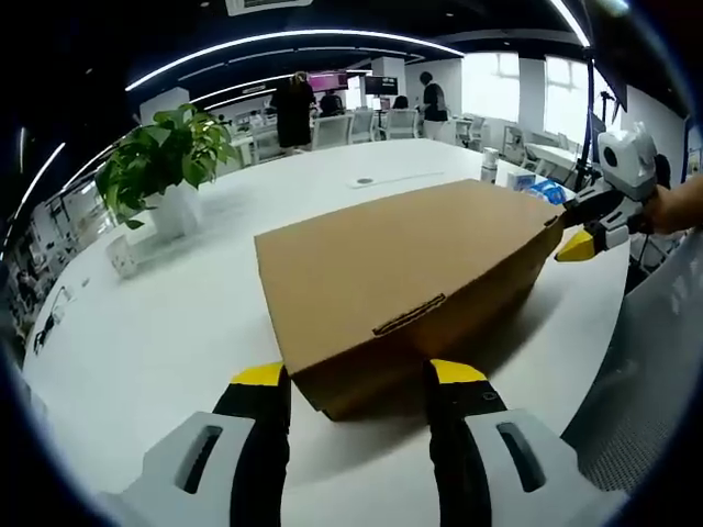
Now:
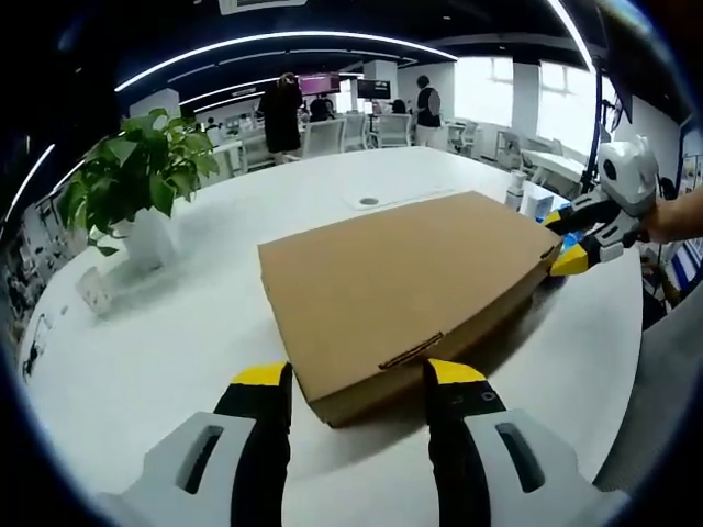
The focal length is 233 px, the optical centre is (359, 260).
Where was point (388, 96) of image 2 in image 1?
[395, 92]
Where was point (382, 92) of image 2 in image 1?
[390, 88]
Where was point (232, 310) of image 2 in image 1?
[246, 257]
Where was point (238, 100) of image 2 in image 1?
[249, 97]
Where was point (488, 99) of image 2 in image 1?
[495, 94]
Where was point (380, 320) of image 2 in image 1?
[342, 222]
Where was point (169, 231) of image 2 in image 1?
[193, 206]
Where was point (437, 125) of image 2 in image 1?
[444, 120]
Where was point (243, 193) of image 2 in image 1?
[256, 179]
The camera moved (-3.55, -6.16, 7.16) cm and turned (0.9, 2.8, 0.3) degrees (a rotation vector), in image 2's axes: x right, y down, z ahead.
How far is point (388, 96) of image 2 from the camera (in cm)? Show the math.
In image 1: (395, 92)
Lens distortion: too large to triangulate
Estimated depth ≈ 321.8 cm
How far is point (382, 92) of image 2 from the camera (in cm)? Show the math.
In image 1: (390, 88)
Lens distortion: too large to triangulate
Estimated depth ≈ 315.8 cm
